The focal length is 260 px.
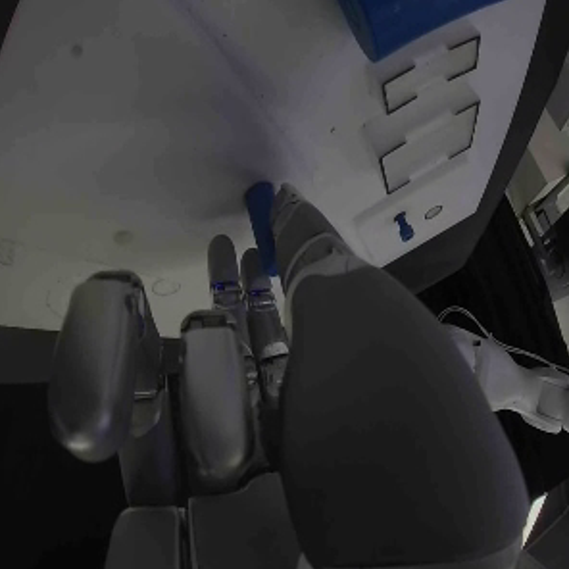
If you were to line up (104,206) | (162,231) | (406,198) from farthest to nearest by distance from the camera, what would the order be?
(406,198), (162,231), (104,206)

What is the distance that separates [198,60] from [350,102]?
3.15 inches

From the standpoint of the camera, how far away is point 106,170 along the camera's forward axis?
0.09 meters

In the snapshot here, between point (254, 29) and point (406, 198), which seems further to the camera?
point (406, 198)

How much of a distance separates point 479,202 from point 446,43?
25.9 centimetres

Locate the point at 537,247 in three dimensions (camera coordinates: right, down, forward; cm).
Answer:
(131.5, -19.8, 95.2)

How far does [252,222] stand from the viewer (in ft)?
0.42

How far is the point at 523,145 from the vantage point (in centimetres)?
19.9

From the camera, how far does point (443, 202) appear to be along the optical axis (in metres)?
0.23

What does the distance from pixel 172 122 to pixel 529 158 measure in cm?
156.5

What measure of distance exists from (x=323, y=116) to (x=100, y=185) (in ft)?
0.35

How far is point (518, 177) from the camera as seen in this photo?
96.8 centimetres

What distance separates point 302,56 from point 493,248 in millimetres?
1433

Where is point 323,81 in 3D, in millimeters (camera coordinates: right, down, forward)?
(16, -76, 108)

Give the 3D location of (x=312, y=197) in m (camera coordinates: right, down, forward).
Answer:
(0.018, -0.047, 0.170)

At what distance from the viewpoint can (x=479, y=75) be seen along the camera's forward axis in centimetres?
11.5

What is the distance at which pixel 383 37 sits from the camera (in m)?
0.07

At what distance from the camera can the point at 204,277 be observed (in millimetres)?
189

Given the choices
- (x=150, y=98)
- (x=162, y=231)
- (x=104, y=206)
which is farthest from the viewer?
(x=162, y=231)

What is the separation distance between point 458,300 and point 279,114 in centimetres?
133.6

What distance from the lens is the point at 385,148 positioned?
13.0 centimetres

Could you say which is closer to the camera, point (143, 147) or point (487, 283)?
point (143, 147)

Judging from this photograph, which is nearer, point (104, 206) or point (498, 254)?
point (104, 206)
